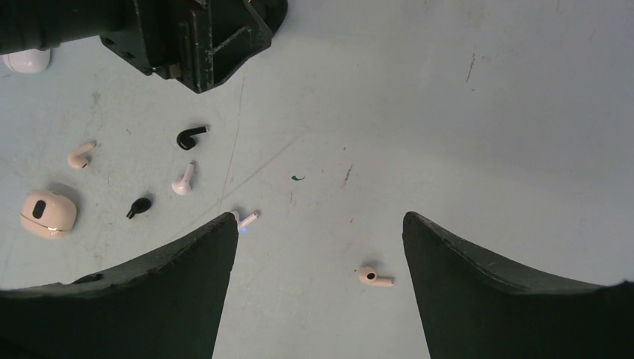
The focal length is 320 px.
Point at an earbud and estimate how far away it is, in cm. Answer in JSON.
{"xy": [185, 142], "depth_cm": 31.1}
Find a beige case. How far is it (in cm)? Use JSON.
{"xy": [51, 226], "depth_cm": 32.0}
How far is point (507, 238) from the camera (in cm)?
26.6
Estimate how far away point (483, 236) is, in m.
0.269
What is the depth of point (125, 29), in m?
0.171
